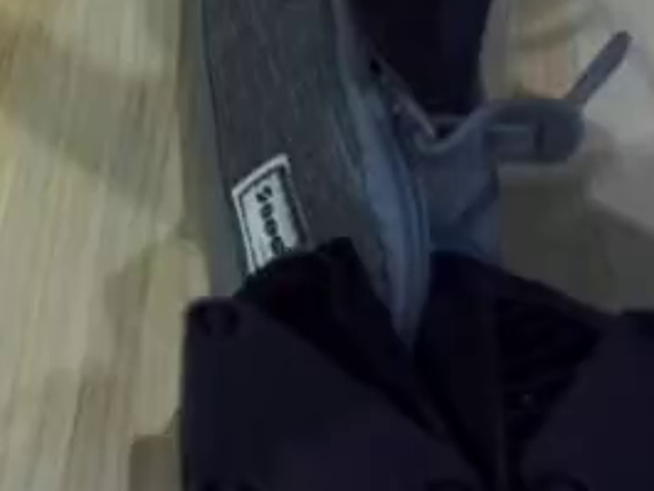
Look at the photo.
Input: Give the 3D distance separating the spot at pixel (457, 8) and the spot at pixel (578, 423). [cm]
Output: ~8.1 cm
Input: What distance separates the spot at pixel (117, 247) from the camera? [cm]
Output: Roughly 25.9 cm.
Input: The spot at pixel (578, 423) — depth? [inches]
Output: The depth is 5.9 in.
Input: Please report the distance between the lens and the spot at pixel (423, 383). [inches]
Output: 6.8 in or so.
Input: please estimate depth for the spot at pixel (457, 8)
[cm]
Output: Roughly 18.1 cm from the viewpoint.
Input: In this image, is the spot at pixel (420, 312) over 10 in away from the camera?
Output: No
